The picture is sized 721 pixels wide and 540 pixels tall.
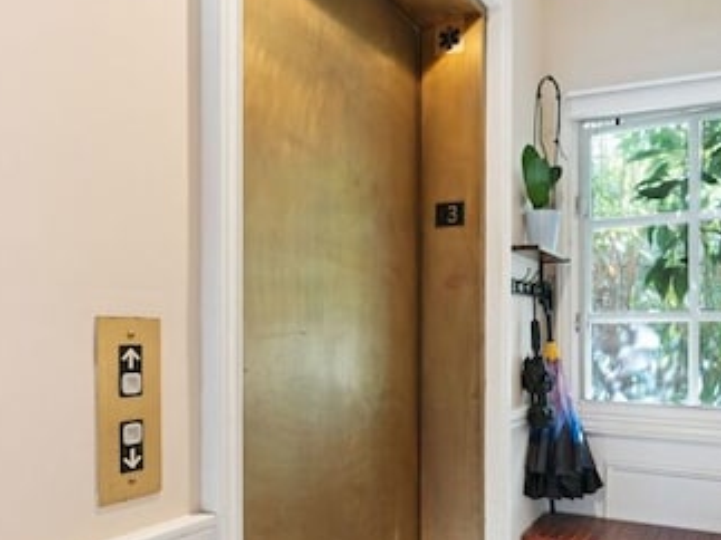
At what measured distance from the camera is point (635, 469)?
2232mm

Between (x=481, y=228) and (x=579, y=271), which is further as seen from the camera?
(x=579, y=271)

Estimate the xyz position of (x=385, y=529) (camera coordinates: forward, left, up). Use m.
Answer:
(1.87, -0.08, -0.82)

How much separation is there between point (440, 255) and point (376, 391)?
1.75 ft

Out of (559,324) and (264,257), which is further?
(559,324)

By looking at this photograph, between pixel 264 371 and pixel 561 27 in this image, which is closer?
pixel 264 371

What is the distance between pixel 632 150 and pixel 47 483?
237 cm

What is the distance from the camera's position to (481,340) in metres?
2.02

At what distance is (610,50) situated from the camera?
246cm

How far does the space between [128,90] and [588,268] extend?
6.68 ft

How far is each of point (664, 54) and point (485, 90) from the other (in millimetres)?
830

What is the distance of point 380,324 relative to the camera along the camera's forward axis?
1.92m

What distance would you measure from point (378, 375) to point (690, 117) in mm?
1617

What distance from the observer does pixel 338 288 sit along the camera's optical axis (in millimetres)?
1750

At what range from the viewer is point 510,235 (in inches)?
81.1

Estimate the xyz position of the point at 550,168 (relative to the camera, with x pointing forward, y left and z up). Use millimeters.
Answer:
(2212, -701, 365)

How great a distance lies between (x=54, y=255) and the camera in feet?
2.70

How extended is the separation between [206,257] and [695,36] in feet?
7.13

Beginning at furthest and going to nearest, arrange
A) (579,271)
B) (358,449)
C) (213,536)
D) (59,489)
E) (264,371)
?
(579,271)
(358,449)
(264,371)
(213,536)
(59,489)

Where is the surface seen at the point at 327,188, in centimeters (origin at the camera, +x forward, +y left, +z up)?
(173, 8, 21)

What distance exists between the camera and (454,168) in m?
2.11

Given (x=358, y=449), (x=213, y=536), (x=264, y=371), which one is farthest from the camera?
(x=358, y=449)

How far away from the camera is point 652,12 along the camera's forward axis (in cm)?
239
